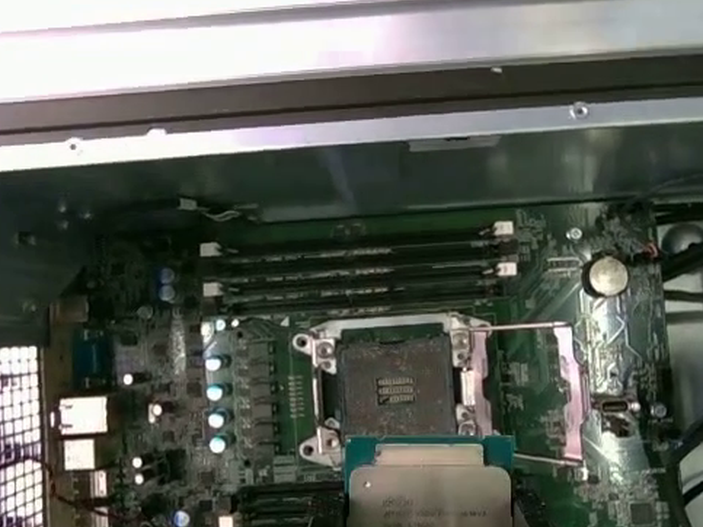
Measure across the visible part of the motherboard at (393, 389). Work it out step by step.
True span ≈ 30.1 cm
Endpoints: (79, 384), (665, 394)
Span in the image = sqrt((665 - 79)^2 + (394 - 384)^2) = 586 px
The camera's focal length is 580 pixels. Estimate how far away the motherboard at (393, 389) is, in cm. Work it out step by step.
Distance = focal length * true span / span in the image = 580 * 30.1 / 586 = 29.8 cm
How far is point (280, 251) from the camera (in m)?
0.30
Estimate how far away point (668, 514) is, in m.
0.29
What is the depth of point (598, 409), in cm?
29.5
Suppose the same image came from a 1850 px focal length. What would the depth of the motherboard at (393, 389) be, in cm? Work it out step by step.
Distance = focal length * true span / span in the image = 1850 * 30.1 / 586 = 95.0 cm
